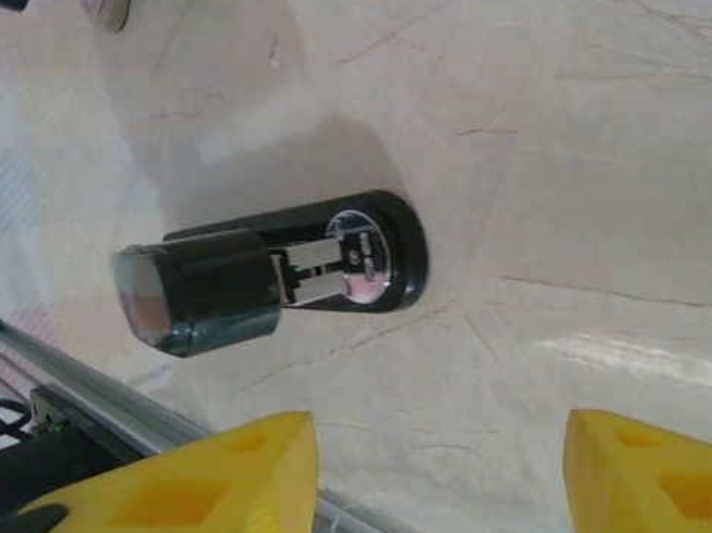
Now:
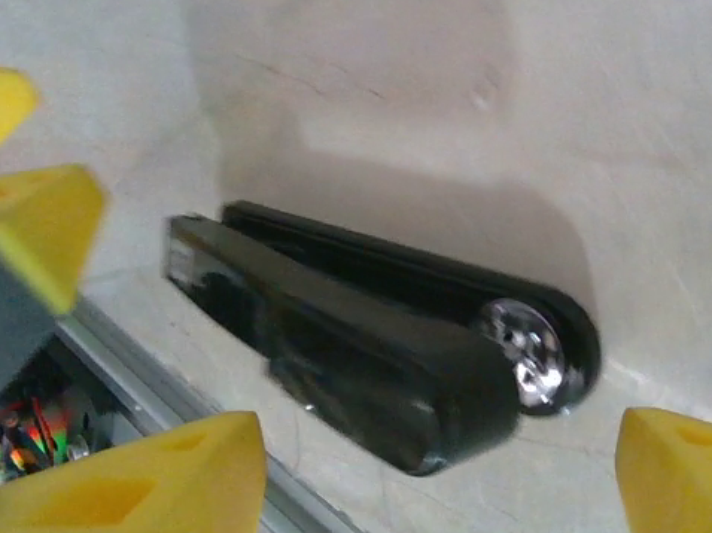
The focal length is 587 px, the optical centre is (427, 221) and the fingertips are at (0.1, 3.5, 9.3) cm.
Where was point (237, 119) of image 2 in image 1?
[157, 165]
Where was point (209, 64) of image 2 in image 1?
[130, 135]
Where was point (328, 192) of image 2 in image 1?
[222, 194]
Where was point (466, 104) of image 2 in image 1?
[269, 70]
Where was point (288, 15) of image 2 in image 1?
[159, 69]
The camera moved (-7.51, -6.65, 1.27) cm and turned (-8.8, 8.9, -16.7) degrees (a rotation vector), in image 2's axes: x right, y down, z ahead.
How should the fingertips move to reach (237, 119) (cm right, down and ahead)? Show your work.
Same point in image 1: (157, 165)
Lens distortion: small
Corrected for the turn = (157, 165) rotated by (8.8, -8.9, 16.7) degrees = (71, -37)
Shift in x = 71 − 237 = -166 px
Pixels from centre = 71 − 427 = -356 px
Depth = (focal length × move right − pixels from centre × move ahead) / shift = (587 × (-7.51) − (-356) × 1.27) / (-166) = (-4408.37 − (-452.12)) / (-166) = -3956.25 / (-166) = 23.8 cm
Right of the camera = (x − centre x) × depth / focal length = (237 − 427) × 23.8 / 587 = -7.7 cm
Down from the camera = (y − centre y) × depth / focal length = (119 − 221) × 23.8 / 587 = -4.1 cm
From the fingertips = (right, down, depth) − fingertips = (-7.7, -4.1, 23.8) − (0.1, 3.5, 9.3) = (-7.8, -7.6, 14.5) cm
Between the fingers? no
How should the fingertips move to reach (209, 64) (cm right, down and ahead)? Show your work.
Same point in image 1: (130, 135)
Lens distortion: small
Corrected for the turn = (130, 135) rotated by (8.8, -8.9, 16.7) degrees = (46, -82)
Shift in x = 46 − 209 = -163 px
Pixels from centre = 46 − 427 = -381 px
Depth = (focal length × move right − pixels from centre × move ahead) / shift = (587 × (-7.51) − (-381) × 1.27) / (-163) = (-4408.37 − (-483.87)) / (-163) = -3924.5 / (-163) = 24.1 cm
Right of the camera = (x − centre x) × depth / focal length = (209 − 427) × 24.1 / 587 = -9.0 cm
Down from the camera = (y − centre y) × depth / focal length = (64 − 221) × 24.1 / 587 = -6.4 cm
From the fingertips = (right, down, depth) − fingertips = (-9.0, -6.4, 24.1) − (0.1, 3.5, 9.3) = (-9.1, -9.9, 14.8) cm
Between the fingers? no
